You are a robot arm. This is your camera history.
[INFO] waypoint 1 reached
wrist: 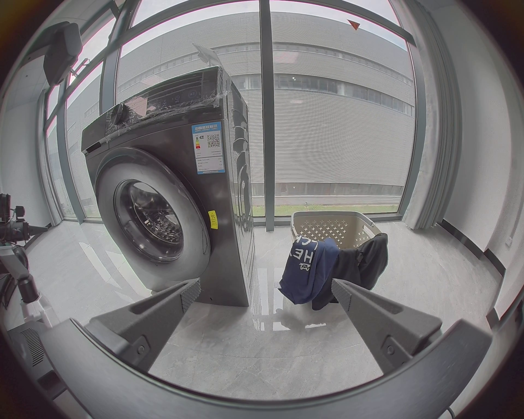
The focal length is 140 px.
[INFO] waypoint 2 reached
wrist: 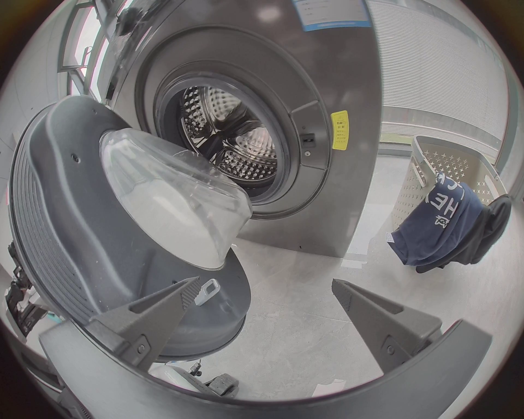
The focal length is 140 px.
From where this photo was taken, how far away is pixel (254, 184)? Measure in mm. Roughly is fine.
408 mm
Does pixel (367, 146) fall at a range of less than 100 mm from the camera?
no
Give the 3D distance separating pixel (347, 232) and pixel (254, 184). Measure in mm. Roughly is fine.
286 mm
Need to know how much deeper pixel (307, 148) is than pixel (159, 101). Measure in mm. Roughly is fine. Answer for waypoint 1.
792 mm
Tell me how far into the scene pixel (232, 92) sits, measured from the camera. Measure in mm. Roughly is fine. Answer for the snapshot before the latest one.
290 mm
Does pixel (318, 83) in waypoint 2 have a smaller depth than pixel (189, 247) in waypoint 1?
yes
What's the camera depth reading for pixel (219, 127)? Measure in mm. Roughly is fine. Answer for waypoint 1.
263 mm
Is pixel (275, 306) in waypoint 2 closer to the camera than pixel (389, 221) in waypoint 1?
yes
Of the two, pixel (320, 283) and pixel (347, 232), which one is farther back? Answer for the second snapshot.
pixel (320, 283)
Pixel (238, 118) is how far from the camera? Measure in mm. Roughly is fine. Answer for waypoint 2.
490 mm
